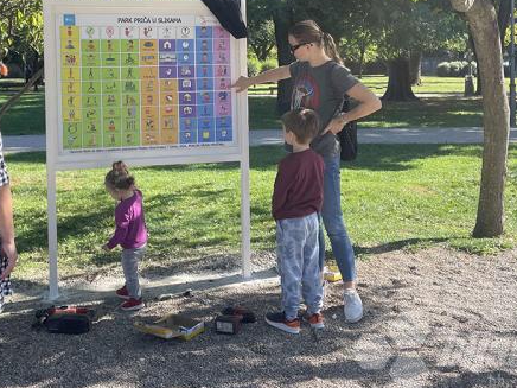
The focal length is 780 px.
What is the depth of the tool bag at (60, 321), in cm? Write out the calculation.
Endpoints: (33, 320), (94, 320)
Physical size ≈ 36.0 cm
Size in pixels = 94 − 33 = 61 px
Distance = focal length × physical size ÷ size in pixels = 780 × 36.0 ÷ 61 = 460.3 cm
